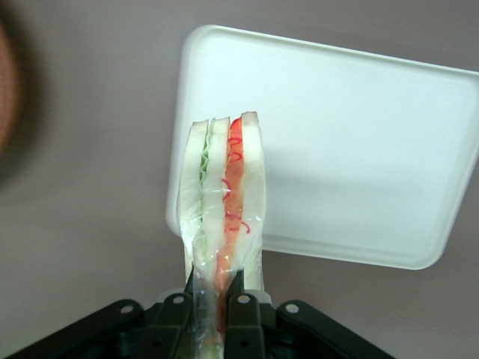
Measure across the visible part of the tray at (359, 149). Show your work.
True size ~ 27.3 cm
Opposite edges: (305, 255), (339, 48)
Size in the image = sqrt((339 - 305)**2 + (255 - 48)**2) = 210 px
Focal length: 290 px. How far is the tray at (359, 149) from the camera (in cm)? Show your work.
Distance from the camera = focal length * true size / size in the image = 290 * 27.3 / 210 = 37.7 cm
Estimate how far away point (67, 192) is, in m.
0.387
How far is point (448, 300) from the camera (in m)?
0.432
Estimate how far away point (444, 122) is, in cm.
36.5
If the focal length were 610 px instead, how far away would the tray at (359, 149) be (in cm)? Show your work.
Distance from the camera = focal length * true size / size in the image = 610 * 27.3 / 210 = 79.3 cm
